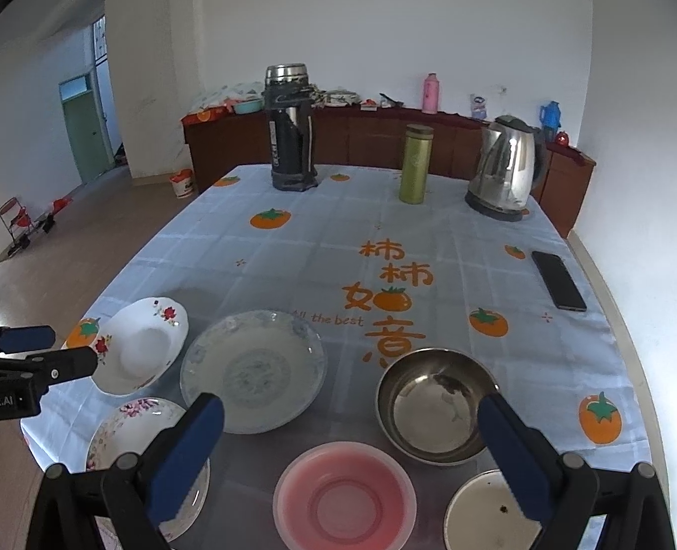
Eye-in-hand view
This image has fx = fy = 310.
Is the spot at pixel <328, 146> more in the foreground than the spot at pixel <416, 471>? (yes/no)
No.
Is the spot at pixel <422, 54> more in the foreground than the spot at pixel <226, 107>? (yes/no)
Yes.
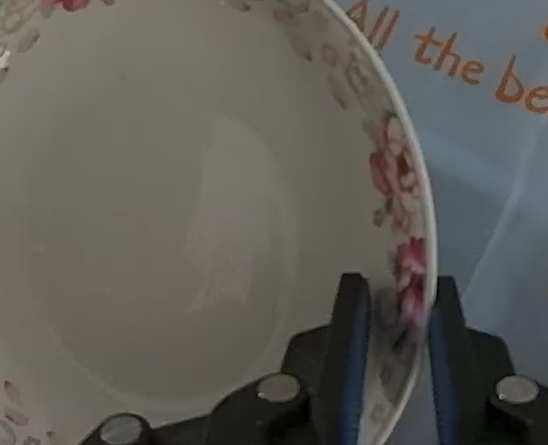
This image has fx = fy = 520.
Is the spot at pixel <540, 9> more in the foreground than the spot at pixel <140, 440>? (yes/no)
No.
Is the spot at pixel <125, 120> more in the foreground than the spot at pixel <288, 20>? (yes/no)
No.
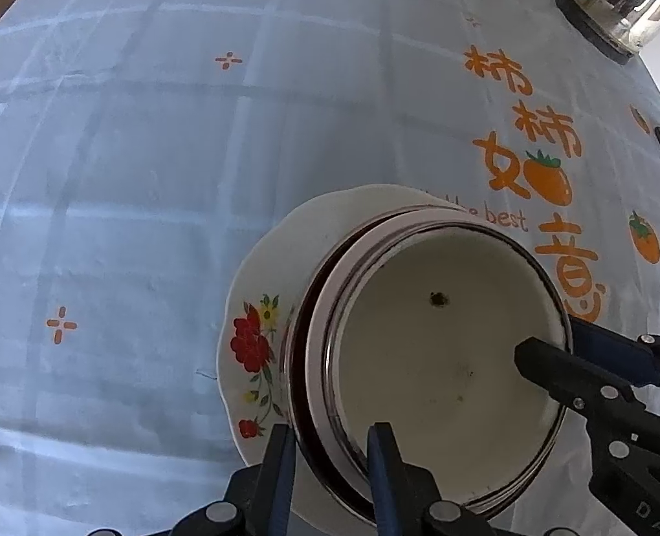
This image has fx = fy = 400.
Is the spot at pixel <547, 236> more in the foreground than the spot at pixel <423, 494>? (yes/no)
No.
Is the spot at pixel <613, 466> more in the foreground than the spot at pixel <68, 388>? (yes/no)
Yes.
